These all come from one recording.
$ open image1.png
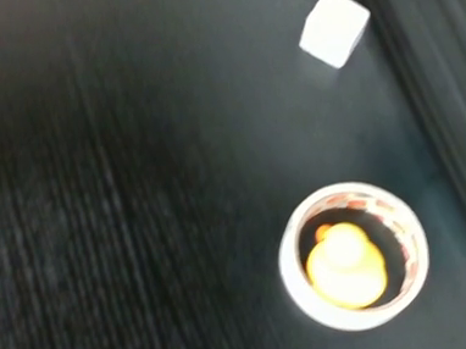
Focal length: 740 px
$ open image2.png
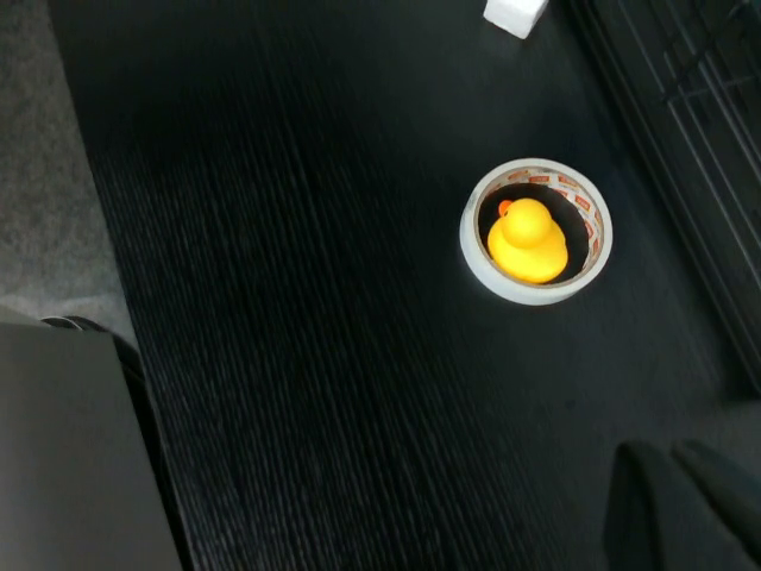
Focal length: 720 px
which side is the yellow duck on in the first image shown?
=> Right.
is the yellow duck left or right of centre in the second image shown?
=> Right.
